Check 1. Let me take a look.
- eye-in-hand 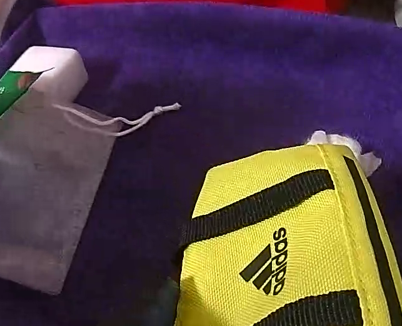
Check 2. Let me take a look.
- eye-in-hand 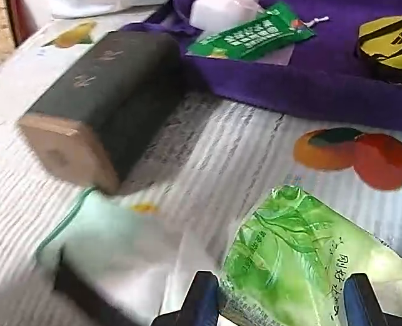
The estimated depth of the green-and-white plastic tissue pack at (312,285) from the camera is 12 centimeters.
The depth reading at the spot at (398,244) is 20 centimeters.
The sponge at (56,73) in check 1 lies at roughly 23 centimeters from the camera.
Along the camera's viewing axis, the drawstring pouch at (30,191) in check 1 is 20 centimeters out.
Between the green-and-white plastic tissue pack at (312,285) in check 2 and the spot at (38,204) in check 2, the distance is 24 centimeters.
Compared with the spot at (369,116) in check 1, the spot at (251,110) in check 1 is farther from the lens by 3 centimeters.
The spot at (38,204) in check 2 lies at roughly 29 centimeters from the camera.
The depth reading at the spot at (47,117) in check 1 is 21 centimeters.
